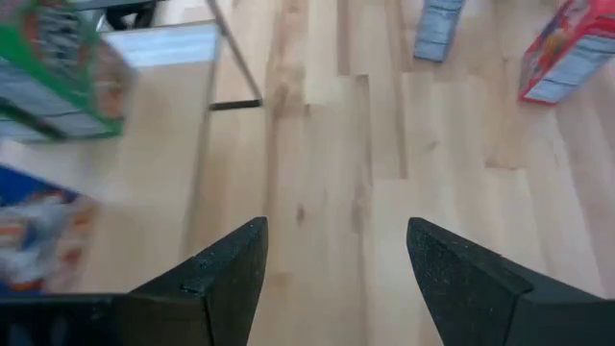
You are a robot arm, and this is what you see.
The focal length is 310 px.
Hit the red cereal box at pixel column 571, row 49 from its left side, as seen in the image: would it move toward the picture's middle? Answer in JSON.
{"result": "no"}
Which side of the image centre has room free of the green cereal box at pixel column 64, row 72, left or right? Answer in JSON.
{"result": "right"}
